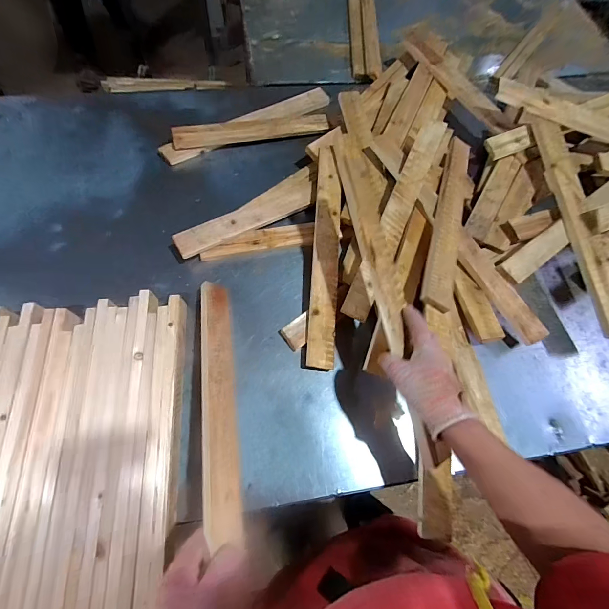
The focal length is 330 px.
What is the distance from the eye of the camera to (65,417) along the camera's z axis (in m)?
0.521

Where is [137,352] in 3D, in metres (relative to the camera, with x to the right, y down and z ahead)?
(-0.285, 0.081, 0.568)

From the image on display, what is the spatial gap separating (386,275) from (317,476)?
0.350 metres

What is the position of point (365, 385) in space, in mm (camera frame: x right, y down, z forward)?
(111, 149, 609)

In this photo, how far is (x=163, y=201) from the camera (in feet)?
2.486

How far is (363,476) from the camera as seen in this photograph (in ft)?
1.817

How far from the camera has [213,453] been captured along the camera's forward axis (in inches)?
18.22

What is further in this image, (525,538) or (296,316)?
(296,316)

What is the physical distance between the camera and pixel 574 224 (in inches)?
27.57

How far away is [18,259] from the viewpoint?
665mm

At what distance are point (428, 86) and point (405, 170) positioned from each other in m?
0.410

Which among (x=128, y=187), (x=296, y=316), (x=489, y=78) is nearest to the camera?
(x=296, y=316)

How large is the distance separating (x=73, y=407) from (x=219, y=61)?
2.533 m

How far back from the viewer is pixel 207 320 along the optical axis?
58.6 centimetres

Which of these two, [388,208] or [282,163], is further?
[282,163]

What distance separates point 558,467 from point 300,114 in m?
1.369

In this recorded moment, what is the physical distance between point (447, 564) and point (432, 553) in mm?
41

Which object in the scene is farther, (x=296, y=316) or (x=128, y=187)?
(x=128, y=187)

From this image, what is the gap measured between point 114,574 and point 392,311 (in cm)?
52.9

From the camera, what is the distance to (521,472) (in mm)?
367

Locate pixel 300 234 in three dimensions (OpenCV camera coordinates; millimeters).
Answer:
(-8, -151, 724)

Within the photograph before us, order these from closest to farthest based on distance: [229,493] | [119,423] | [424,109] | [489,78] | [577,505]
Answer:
[577,505]
[229,493]
[119,423]
[424,109]
[489,78]

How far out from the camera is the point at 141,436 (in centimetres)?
51.6
